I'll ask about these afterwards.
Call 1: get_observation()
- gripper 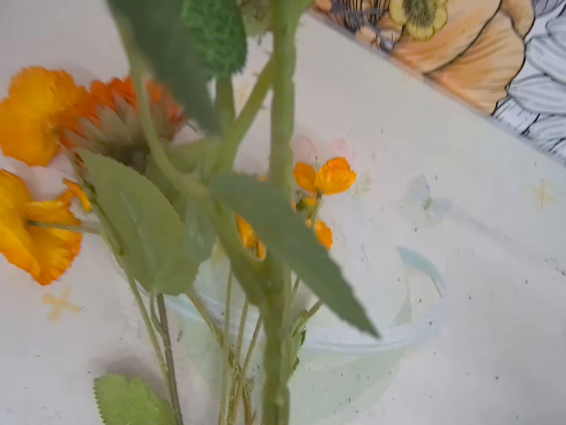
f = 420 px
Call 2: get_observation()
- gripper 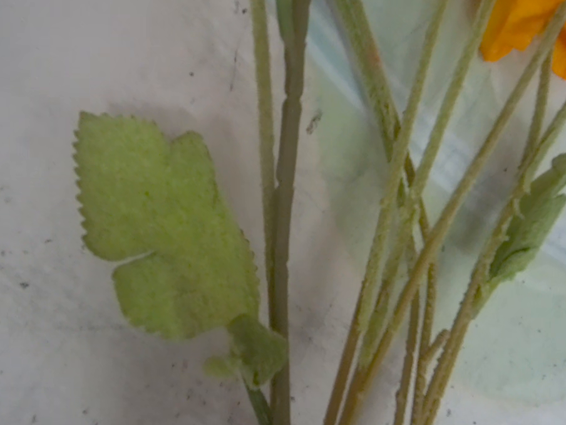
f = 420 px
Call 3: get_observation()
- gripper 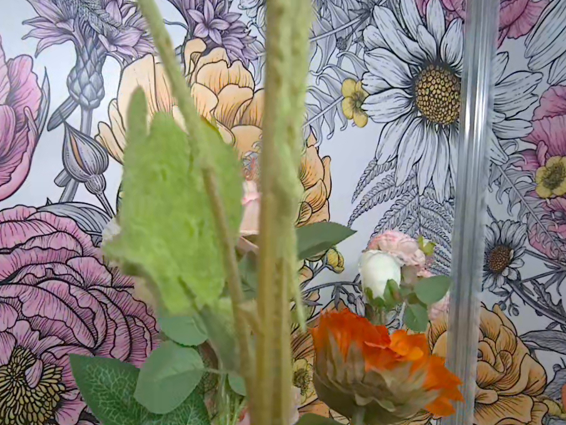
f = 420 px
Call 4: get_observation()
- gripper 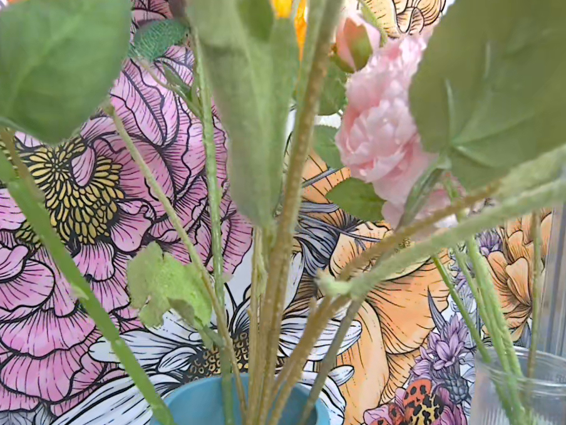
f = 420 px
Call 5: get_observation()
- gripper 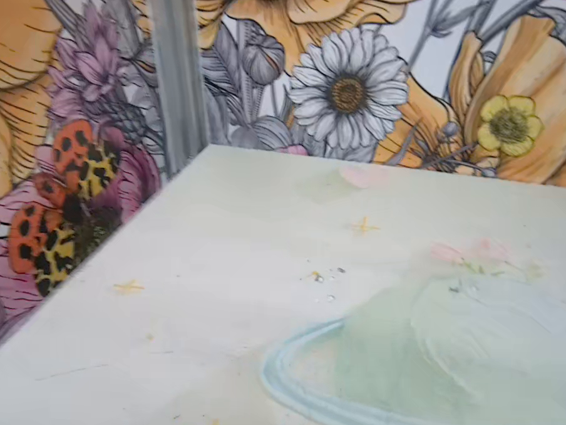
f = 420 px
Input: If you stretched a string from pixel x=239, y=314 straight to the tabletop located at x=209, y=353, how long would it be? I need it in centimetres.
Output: ~3.6 centimetres
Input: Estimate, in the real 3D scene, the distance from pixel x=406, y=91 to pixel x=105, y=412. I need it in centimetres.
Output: ~39.9 centimetres
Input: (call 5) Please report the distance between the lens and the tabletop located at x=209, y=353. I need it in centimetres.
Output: ~25.0 centimetres
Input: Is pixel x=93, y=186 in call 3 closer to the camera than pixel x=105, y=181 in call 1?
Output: no
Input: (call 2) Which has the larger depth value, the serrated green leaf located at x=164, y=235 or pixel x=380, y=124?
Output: pixel x=380, y=124
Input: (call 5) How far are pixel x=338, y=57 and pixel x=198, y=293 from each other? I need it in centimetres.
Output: ~29.5 centimetres
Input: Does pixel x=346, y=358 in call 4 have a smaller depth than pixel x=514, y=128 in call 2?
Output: no
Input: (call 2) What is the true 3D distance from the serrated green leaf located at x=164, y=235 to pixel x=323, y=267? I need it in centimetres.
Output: ~4.9 centimetres
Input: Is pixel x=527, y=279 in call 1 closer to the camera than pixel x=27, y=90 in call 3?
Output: yes
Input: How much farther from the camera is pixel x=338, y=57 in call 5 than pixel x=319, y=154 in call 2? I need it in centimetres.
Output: 33.8 centimetres
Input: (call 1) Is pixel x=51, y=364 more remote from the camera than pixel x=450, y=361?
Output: no
